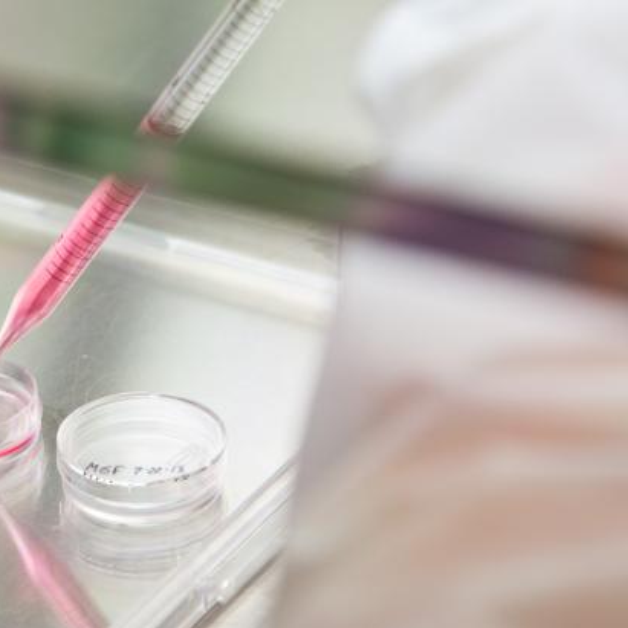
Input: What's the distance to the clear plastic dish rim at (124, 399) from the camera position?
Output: Approx. 63.7 centimeters
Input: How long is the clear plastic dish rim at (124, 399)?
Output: Approx. 4.1 centimeters
